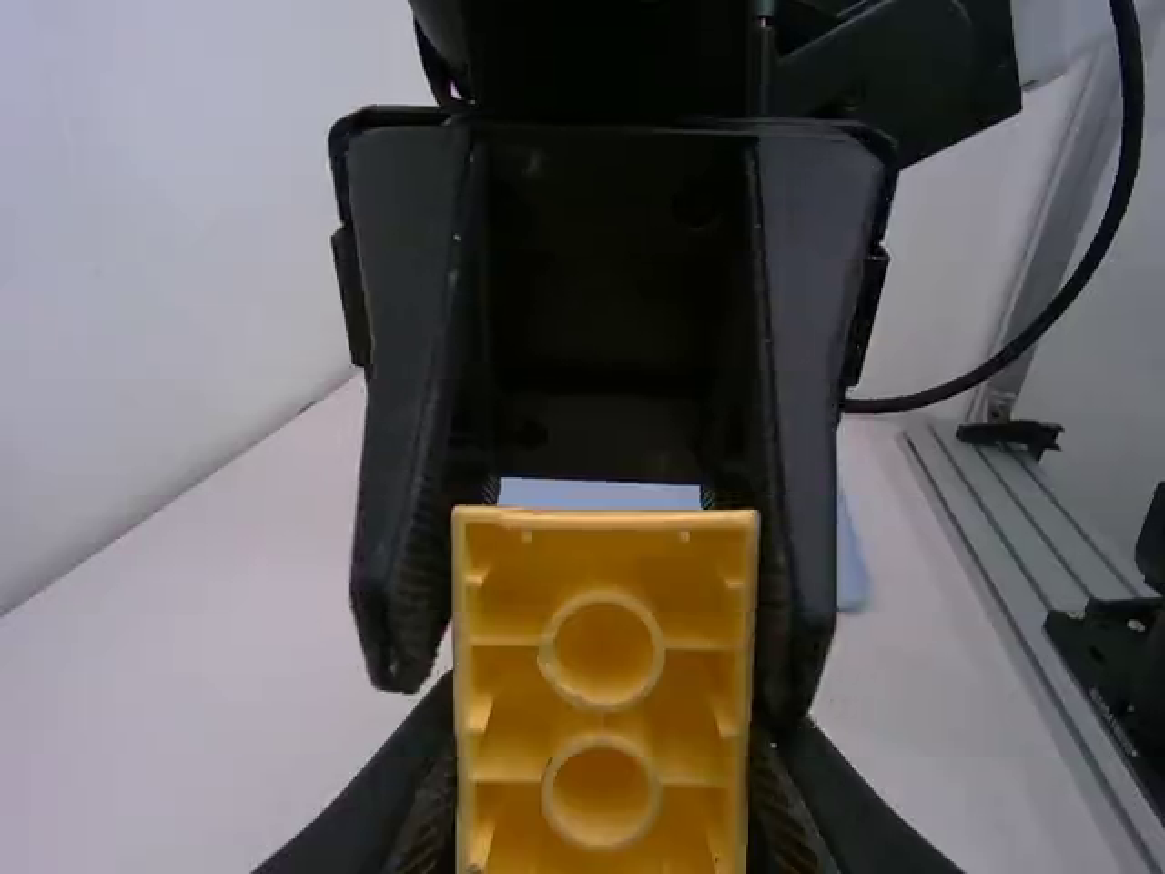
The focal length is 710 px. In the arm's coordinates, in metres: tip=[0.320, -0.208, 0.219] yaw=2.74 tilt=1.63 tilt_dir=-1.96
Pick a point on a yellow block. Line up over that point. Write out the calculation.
Yellow block: pixel (603, 681)
Spot straight below the gripper: below the image
Error right in the image ≈ -0.001 m
Error up in the image ≈ -0.018 m, ignoring height (the point only appears above the landing spot because of the viewpoint)
Image right, in the arm's axes = (cos(yaw), sin(yaw)) = (cos(2.74), sin(2.74)) = (-0.920, 0.391)
Image up, in the arm's axes = (-sin(yaw), cos(yaw)) = (-0.391, -0.920)
Move = error right · image right + error up · image up = -0.001 · (-0.920, 0.391) + (-0.018) · (-0.391, -0.920) = (0.008, 0.016) m
Goal = tip + move = (0.320, -0.208) + (0.008, 0.016) = (0.328, -0.192) m
Distance to move = √(0.008² + 0.016²) = 0.018 m
Lined up already (within 0.02 m)? 0.018 < 0.02, so yes
